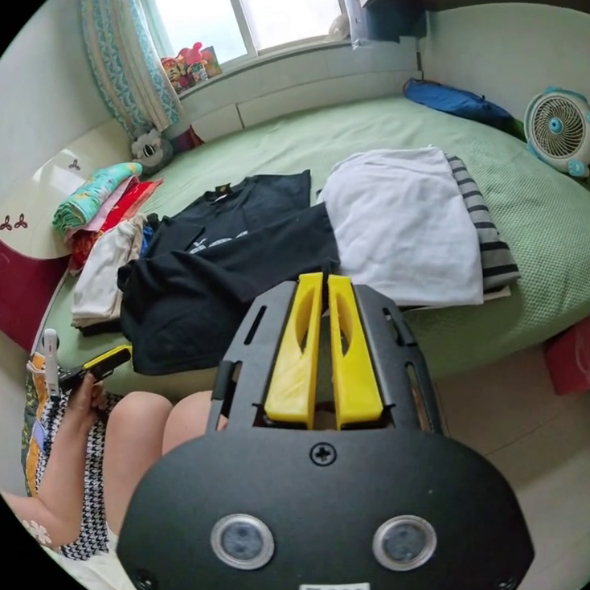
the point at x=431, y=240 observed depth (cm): 26
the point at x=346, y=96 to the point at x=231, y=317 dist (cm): 170
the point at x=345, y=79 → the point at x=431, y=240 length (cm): 165
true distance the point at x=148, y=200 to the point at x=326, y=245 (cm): 121
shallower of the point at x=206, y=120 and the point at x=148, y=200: point at x=148, y=200
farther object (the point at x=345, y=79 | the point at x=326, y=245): point at x=345, y=79
